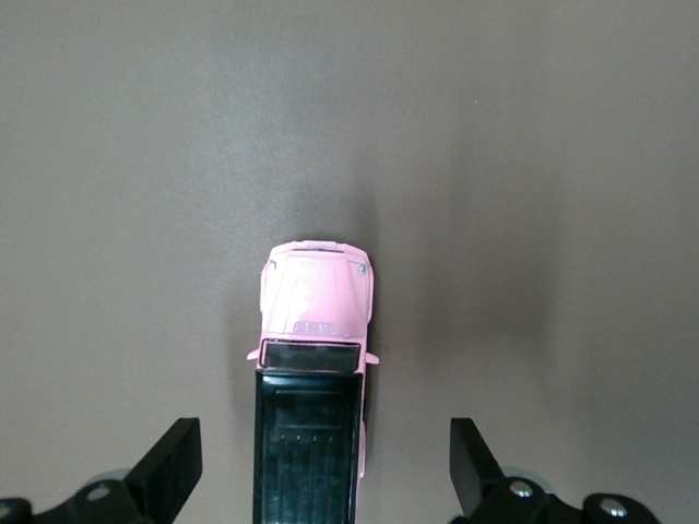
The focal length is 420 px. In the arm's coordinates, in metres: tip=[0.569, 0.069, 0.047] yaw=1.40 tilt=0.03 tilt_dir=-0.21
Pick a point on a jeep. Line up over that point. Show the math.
Jeep: at (314, 377)
Going straight down, the gripper lands at: (326, 424)
Offset right in the picture ≈ -0.004 m
Offset up in the picture ≈ 0.019 m
Picture right, in the arm's axes = (cos(yaw), sin(yaw)) = (cos(1.40), sin(1.40)) = (0.170, 0.985)
Picture up, in the arm's axes = (-sin(yaw), cos(yaw)) = (-0.985, 0.170)
Move = offset right × picture right + offset up × picture up = -0.004 × (0.170, 0.985) + 0.019 × (-0.985, 0.170) = (-0.019, -0.001) m
Target = tip + move = (0.569, 0.069) + (-0.019, -0.001) = (0.550, 0.068) m
Distance to move = √((-0.019)² + (-0.001)²) = 0.019 m
Lined up before moving (within 0.02 m)? 0.019 < 0.02, so yes
